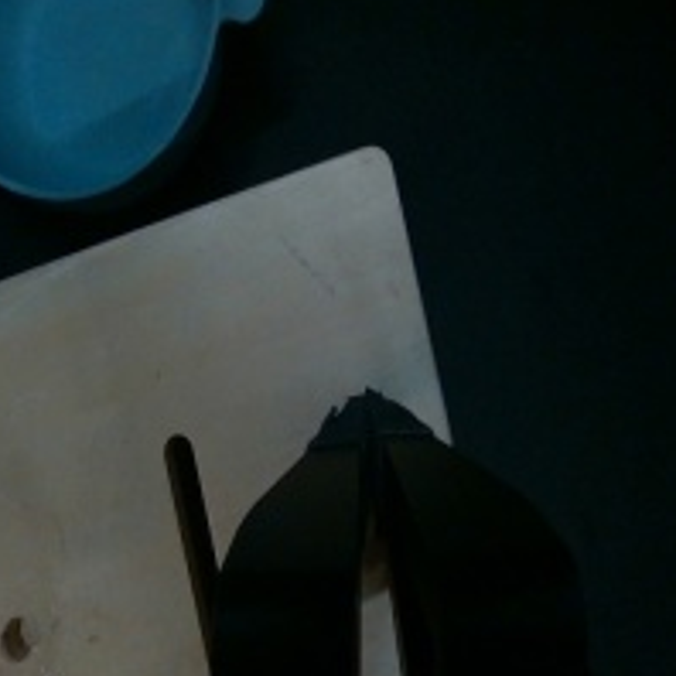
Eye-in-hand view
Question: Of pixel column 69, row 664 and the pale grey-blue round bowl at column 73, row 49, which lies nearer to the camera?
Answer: pixel column 69, row 664

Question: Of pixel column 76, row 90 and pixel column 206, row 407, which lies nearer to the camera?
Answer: pixel column 206, row 407

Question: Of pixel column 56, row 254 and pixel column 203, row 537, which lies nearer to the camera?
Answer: pixel column 203, row 537

